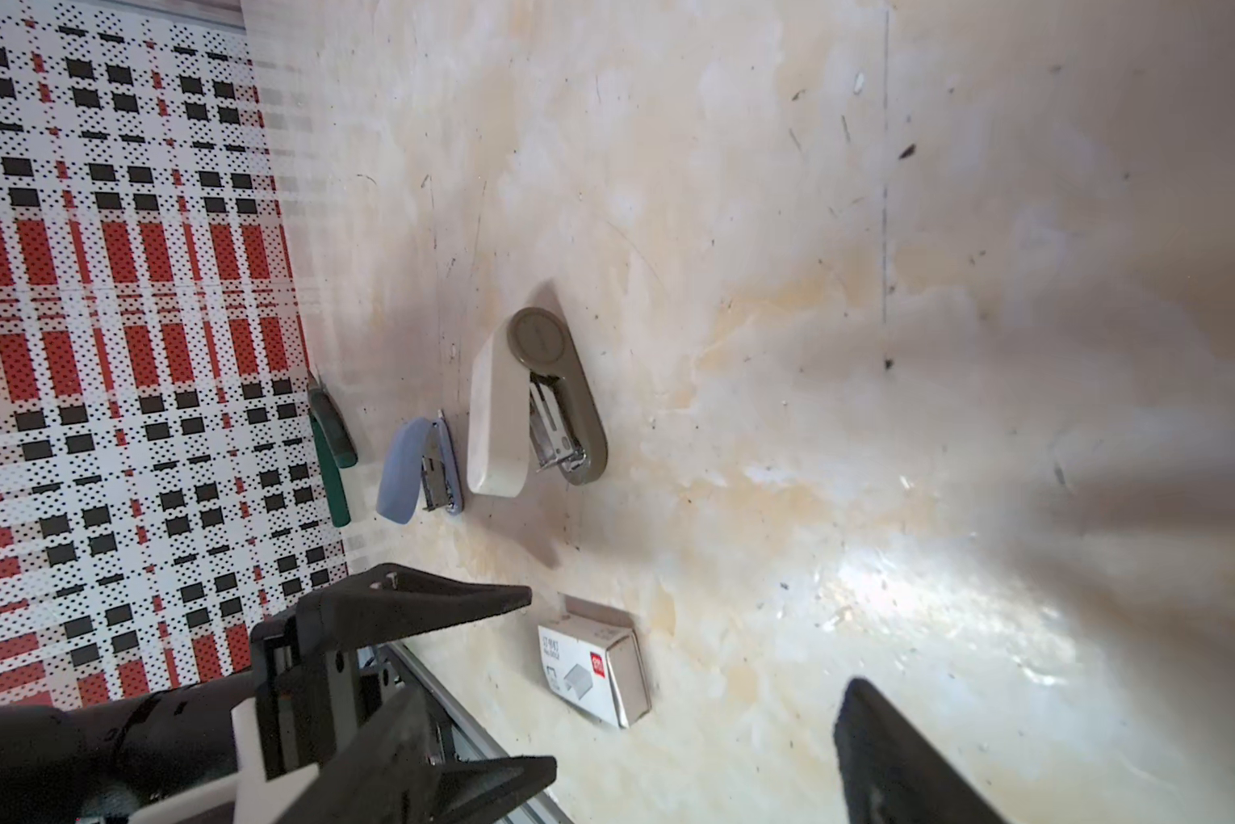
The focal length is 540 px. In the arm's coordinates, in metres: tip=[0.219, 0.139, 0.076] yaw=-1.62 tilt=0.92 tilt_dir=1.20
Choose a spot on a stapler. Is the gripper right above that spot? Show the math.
Stapler: pixel (533, 397)
Spot straight below the gripper: (840, 584)
Offset right in the picture ≈ -0.116 m
Offset up in the picture ≈ 0.031 m
Picture right, in the arm's axes = (cos(yaw), sin(yaw)) = (cos(-1.62), sin(-1.62)) = (-0.049, -0.999)
Picture up, in the arm's axes = (-sin(yaw), cos(yaw)) = (0.999, -0.049)
Move = offset right × picture right + offset up × picture up = -0.116 × (-0.049, -0.999) + 0.031 × (0.999, -0.049) = (0.037, 0.114) m
Goal = tip + move = (0.219, 0.139) + (0.037, 0.114) = (0.256, 0.253) m
Distance to move = √(0.037² + 0.114²) = 0.120 m
Lined up (within 0.02 m)? 0.120 ≥ 0.02, so no
